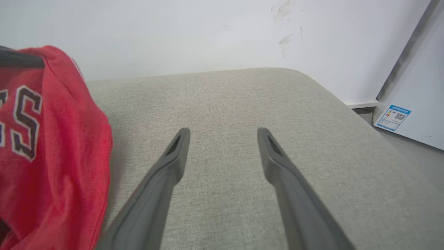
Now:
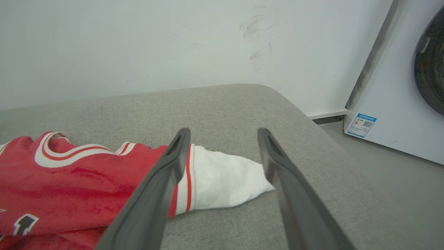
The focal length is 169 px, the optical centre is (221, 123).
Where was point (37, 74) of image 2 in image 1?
[76, 55]
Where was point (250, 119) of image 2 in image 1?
[283, 100]
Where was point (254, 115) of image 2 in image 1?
[287, 96]
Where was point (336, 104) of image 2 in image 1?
[366, 95]
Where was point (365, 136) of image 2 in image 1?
[396, 129]
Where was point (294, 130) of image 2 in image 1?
[329, 112]
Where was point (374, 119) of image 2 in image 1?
[408, 112]
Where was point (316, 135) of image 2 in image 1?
[353, 118]
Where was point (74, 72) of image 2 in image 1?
[109, 53]
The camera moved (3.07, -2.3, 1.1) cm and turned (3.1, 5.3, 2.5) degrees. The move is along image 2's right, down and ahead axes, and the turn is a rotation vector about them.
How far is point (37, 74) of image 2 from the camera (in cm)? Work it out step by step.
Match in image 1: (76, 55)
Lens distortion: too large to triangulate
Depth ≈ 47.3 cm
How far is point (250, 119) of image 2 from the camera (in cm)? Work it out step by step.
Match in image 1: (283, 100)
Lens distortion: small
With the camera's turn undone = (283, 100) rotated by (-3.1, -5.3, -2.5) degrees = (265, 108)
Disparity in x = 265 - 250 = 15 px
Pixels from centre = 265 - 221 = 44 px
Depth = (focal length * move right - pixels from centre * move ahead) / disparity = (169 * 3.07 - 44 * 1.1) / 15 = (518.83 - 48.4) / 15 = 470.43 / 15 = 31.4 cm
